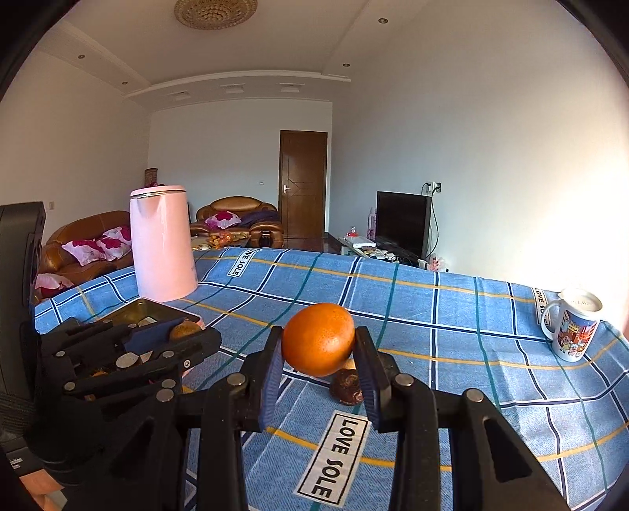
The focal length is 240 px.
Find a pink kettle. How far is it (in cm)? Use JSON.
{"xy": [160, 224], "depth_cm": 36.1}
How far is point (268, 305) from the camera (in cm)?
40.3
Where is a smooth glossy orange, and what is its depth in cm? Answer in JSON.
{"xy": [317, 339], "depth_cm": 10.5}
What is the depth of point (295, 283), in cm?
44.1
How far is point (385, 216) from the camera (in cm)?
201.1
